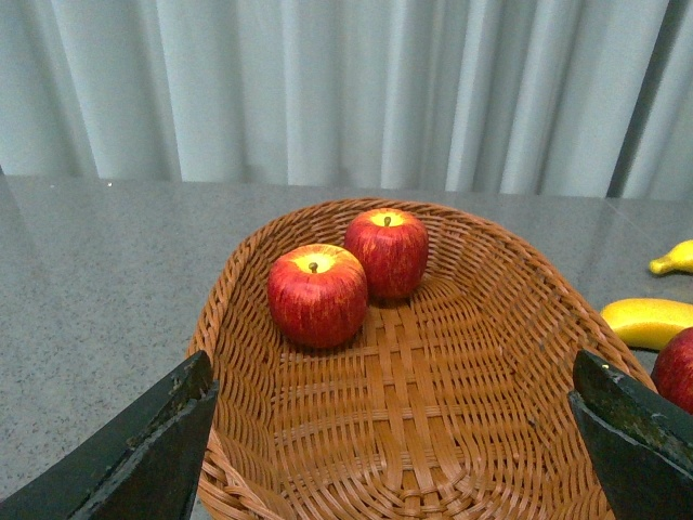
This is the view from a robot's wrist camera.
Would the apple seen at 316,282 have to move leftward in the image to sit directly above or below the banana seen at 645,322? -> no
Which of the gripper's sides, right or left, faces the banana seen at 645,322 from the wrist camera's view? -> right
